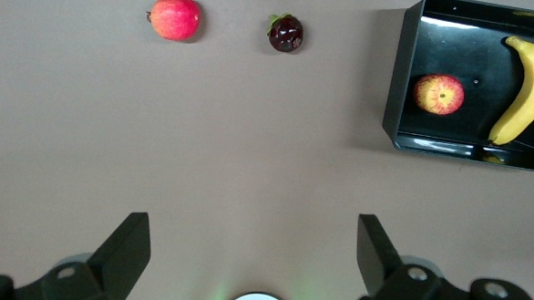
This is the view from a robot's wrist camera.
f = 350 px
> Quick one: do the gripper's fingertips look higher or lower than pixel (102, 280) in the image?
Higher.
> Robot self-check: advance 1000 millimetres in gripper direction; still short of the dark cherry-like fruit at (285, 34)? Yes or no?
No.
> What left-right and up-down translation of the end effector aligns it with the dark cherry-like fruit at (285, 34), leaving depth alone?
Right by 26 millimetres, up by 131 millimetres.
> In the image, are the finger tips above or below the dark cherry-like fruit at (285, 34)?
Below.
